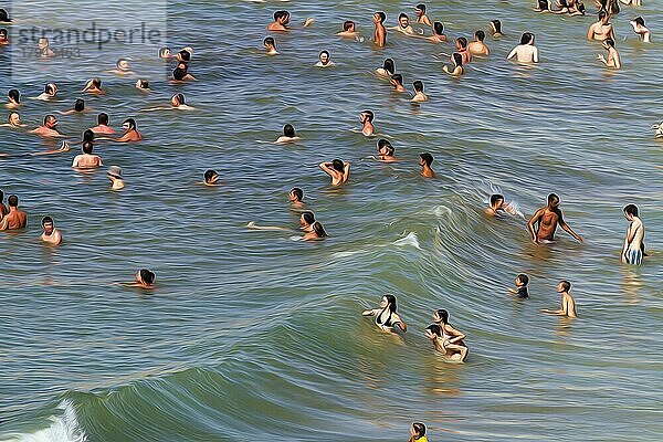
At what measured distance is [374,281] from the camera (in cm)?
2250

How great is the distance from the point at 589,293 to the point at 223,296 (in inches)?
244

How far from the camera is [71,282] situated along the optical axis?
22438 millimetres

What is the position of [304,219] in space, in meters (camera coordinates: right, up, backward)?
(-0.49, 0.03, -24.92)

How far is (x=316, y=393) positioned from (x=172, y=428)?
235cm

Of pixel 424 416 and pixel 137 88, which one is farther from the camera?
pixel 137 88

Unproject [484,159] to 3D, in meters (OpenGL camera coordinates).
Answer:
(3.35, 1.34, -29.91)

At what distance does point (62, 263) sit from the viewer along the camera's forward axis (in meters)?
23.4

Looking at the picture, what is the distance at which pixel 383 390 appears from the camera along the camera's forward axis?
61.6ft

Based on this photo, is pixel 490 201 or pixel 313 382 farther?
pixel 490 201

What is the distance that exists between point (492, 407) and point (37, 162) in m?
13.6

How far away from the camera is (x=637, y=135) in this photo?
106ft

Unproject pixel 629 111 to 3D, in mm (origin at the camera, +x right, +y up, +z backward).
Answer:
(7400, 2732, -33938)

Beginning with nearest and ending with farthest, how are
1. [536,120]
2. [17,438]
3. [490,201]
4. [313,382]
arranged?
[17,438]
[313,382]
[490,201]
[536,120]

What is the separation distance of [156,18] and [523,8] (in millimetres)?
11334

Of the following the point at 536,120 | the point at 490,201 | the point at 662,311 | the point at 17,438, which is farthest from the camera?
the point at 536,120

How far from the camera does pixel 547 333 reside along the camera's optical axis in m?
21.4

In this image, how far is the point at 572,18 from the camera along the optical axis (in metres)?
41.5

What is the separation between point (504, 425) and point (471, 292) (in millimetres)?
5788

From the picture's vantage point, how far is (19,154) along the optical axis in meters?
28.8

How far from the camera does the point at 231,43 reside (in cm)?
3756

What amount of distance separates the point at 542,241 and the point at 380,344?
6175mm
